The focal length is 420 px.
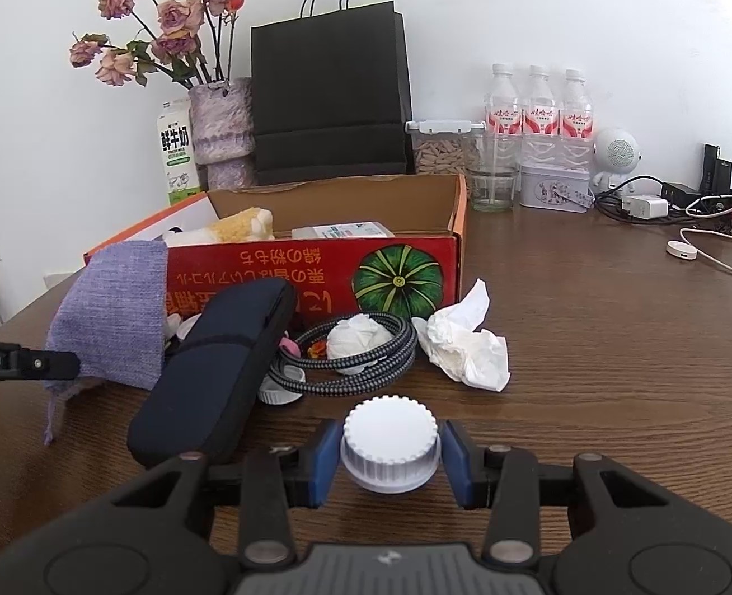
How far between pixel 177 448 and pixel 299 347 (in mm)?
113

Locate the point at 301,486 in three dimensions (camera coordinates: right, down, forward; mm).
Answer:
(-15, 44, 89)

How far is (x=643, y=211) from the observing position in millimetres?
520

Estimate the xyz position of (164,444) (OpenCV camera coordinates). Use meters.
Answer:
(-0.096, 0.067, 0.171)

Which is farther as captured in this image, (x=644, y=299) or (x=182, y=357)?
(x=644, y=299)

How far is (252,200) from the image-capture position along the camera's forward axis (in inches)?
20.16

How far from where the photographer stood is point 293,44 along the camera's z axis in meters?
0.588

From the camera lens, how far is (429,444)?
130mm

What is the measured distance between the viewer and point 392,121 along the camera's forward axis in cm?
60.0

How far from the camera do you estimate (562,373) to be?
0.233 m

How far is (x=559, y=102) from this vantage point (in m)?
0.595

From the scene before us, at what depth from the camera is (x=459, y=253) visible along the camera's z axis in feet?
0.837

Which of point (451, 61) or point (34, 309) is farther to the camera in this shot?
point (451, 61)

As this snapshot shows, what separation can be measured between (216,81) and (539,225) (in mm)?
579

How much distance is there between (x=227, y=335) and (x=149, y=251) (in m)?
0.081

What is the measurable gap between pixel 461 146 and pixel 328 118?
21.4 centimetres

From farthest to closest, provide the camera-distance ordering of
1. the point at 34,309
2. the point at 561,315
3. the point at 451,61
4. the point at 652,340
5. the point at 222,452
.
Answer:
the point at 451,61, the point at 34,309, the point at 561,315, the point at 652,340, the point at 222,452
